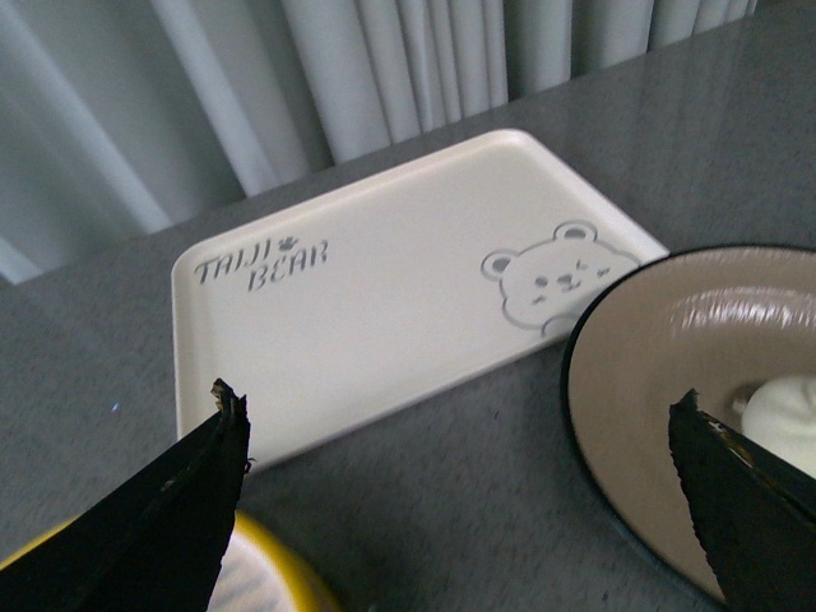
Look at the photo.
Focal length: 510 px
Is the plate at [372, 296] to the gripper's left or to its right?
left
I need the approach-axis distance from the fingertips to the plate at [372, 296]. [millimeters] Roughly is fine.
302
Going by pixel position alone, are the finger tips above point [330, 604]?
yes
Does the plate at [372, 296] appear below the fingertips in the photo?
no
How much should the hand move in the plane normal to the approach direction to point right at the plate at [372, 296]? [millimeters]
left: 37, down: 133
